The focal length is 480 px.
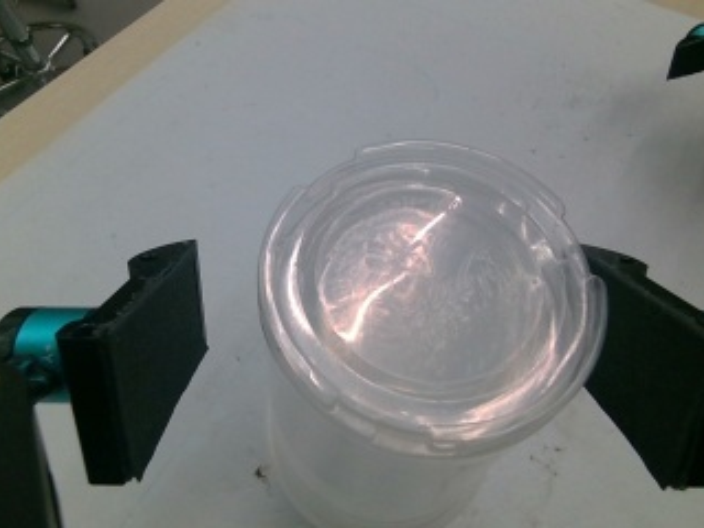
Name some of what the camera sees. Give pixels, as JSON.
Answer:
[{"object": "clear lid", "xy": [427, 291]}]

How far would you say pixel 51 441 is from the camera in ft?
0.738

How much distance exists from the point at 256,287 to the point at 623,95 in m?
0.311

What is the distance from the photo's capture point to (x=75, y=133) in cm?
32.3

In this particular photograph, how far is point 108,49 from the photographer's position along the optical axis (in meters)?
0.397

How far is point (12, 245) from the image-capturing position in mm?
277

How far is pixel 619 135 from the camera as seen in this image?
34.5 cm

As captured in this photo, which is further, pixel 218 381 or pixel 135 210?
pixel 135 210

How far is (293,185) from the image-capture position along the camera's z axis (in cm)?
30.8

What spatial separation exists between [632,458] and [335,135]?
0.255 meters

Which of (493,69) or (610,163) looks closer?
(610,163)

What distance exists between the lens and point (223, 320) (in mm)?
260

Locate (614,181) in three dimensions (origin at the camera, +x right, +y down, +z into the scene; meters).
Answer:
(0.175, -0.055, 0.323)

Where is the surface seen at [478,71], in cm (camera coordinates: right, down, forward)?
(9.7, -14.9, 37.2)

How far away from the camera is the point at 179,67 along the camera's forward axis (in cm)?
36.0

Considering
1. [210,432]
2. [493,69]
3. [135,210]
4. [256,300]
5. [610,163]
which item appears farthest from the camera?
[493,69]

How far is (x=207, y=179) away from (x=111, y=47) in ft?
0.633

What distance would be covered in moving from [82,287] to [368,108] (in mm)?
222
